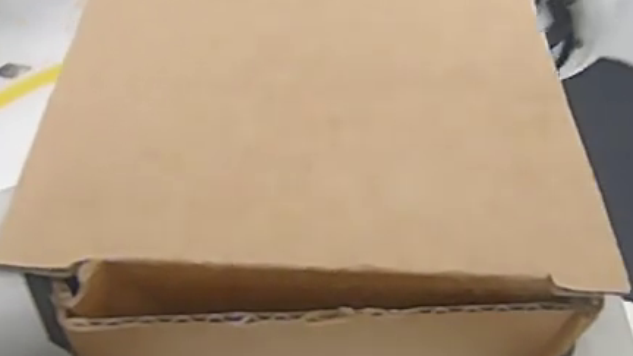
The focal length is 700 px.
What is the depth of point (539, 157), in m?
0.109
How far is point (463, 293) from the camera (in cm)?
9.8
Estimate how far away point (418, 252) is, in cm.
9.7
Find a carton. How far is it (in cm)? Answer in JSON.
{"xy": [295, 172], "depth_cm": 10.5}
